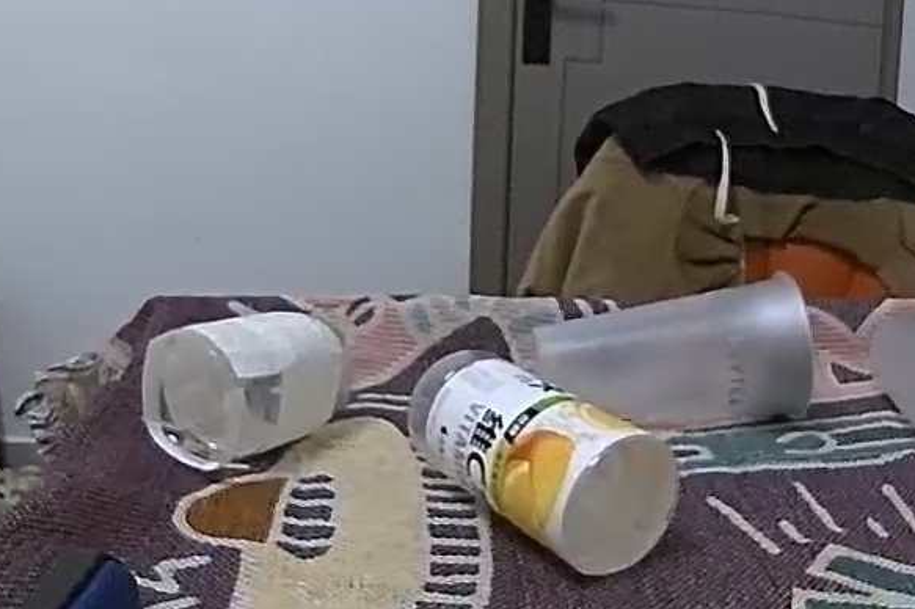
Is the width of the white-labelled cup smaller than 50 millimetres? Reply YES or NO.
NO
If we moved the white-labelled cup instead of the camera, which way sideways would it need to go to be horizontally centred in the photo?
right
